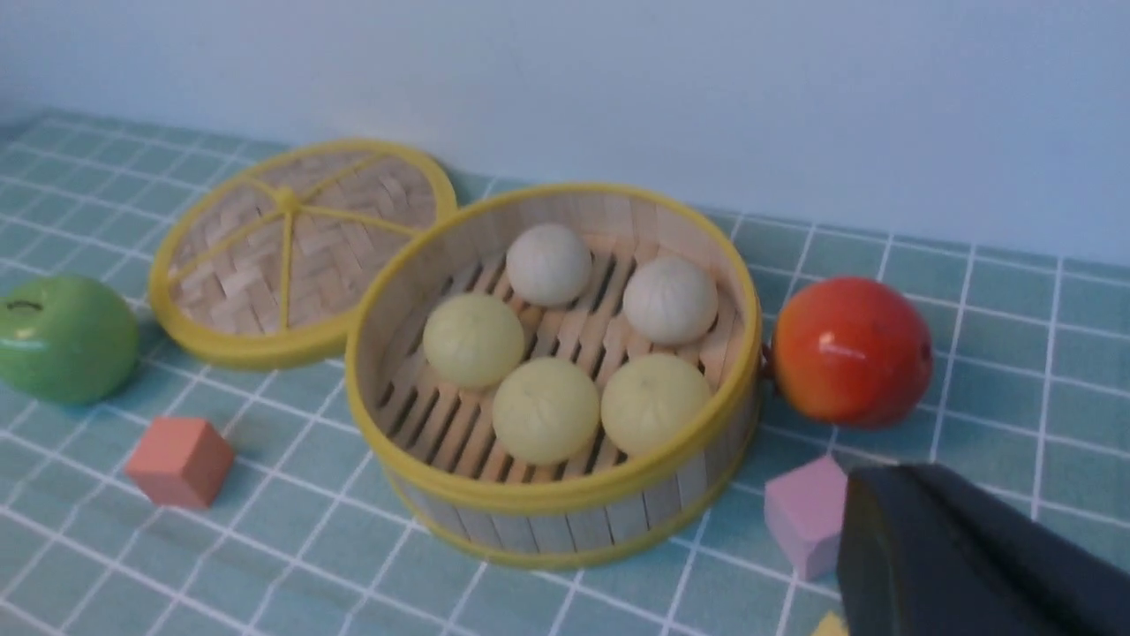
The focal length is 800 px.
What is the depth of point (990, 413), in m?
0.423
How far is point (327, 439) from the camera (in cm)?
47.3
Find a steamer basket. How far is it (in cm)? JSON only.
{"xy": [570, 515], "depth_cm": 36.6}
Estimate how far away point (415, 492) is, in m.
0.387
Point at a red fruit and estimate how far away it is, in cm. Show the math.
Position in the image: (853, 350)
Opposite edges: (772, 337), (932, 366)
Span in the image = sqrt((932 - 772)**2 + (366 - 337)**2) = 163 px
Real span ~ 7.6 cm
Depth = focal length * real span / span in the image = 800 * 7.6 / 163 = 37.3 cm
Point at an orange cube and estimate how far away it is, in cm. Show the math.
Position in the image: (182, 460)
Opposite edges: (158, 504), (203, 419)
Span in the image = sqrt((203 - 158)**2 + (504 - 419)**2) = 96 px
Real span ~ 5.7 cm
Depth = focal length * real span / span in the image = 800 * 5.7 / 96 = 47.5 cm
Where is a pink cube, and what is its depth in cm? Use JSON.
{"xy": [806, 493], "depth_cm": 37.0}
